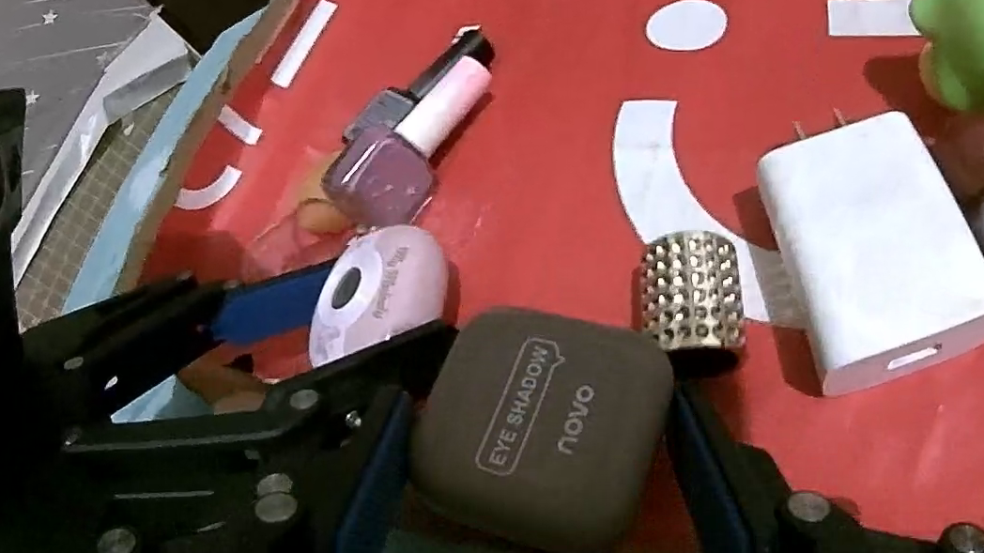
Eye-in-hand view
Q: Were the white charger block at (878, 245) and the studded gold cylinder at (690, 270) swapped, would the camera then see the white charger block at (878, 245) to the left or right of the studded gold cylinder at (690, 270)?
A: left
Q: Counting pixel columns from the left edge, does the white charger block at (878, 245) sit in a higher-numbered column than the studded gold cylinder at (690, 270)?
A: yes
